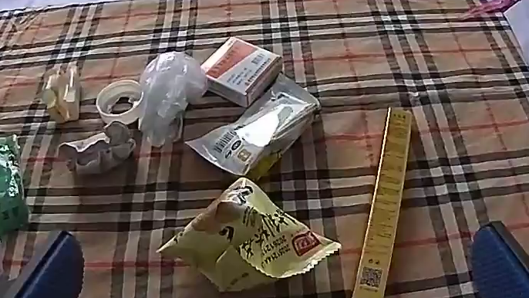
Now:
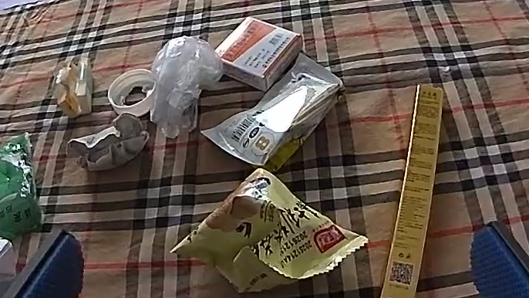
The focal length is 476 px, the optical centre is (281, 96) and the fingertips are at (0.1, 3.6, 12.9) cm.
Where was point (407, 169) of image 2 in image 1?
[377, 184]
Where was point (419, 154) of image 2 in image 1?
[389, 170]
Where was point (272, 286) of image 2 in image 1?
[251, 286]
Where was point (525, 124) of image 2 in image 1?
[487, 147]
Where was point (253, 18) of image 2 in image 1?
[236, 38]
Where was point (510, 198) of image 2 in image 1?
[471, 213]
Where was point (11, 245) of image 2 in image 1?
out of view
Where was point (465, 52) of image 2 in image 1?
[433, 80]
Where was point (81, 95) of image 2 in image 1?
[70, 102]
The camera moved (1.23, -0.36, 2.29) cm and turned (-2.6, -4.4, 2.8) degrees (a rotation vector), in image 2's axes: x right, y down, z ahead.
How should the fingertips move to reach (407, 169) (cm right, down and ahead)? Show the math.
In image 1: (377, 184)
Lens distortion: too large to triangulate
Estimated depth ~ 26.7 cm
Right of the camera ~ 7.4 cm
Down from the camera ~ 4.3 cm
From the fingertips = (right, down, depth) - fingertips = (7.4, 4.3, 26.7) - (0.1, 3.6, 12.9) = (7.3, 0.7, 13.8) cm
Between the fingers? no
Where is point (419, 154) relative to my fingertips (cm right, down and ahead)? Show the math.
In image 1: (389, 170)
Lens distortion: too large to triangulate
Estimated depth ~ 27.3 cm
Right of the camera ~ 8.2 cm
Down from the camera ~ 3.4 cm
From the fingertips = (right, down, depth) - fingertips = (8.2, 3.4, 27.3) - (0.1, 3.6, 12.9) = (8.1, -0.2, 14.4) cm
Between the fingers? no
